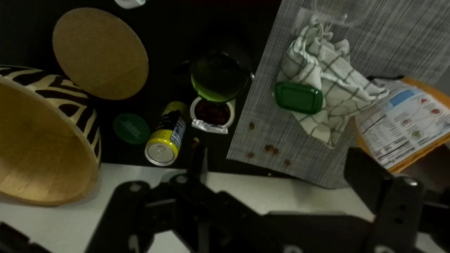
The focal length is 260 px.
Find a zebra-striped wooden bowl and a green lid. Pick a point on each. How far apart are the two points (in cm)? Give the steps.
Zebra-striped wooden bowl: at (50, 148), depth ~ 60.0 cm
Green lid: at (132, 129), depth ~ 60.3 cm
Difference across the image ~ 19.3 cm
Depth difference = 60.3 - 60.0 = 0.3 cm
Total distance = sqrt(difference across the image**2 + depth difference**2) = sqrt(19.3**2 + 0.3**2) = 19.3 cm
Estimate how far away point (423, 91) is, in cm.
40.6
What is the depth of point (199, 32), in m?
0.463
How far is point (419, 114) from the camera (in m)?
0.382
